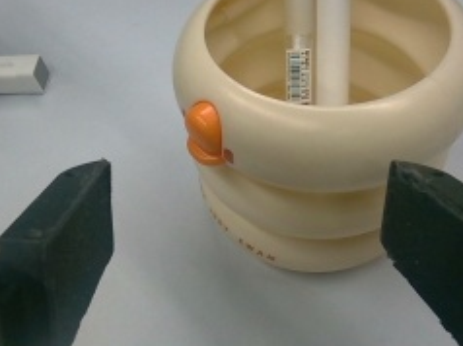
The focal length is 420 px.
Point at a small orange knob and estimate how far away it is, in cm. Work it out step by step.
Pixel: (203, 123)
Opposite edges: (201, 102), (206, 164)
Size in the image = sqrt((206 - 201)^2 + (164 - 102)^2) = 62 px
Real size: about 2.0 cm
Distance = focal length * real size / size in the image = 420 * 2.0 / 62 = 13.5 cm
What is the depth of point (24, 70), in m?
0.271
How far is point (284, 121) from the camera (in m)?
0.116
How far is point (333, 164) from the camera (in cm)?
11.7
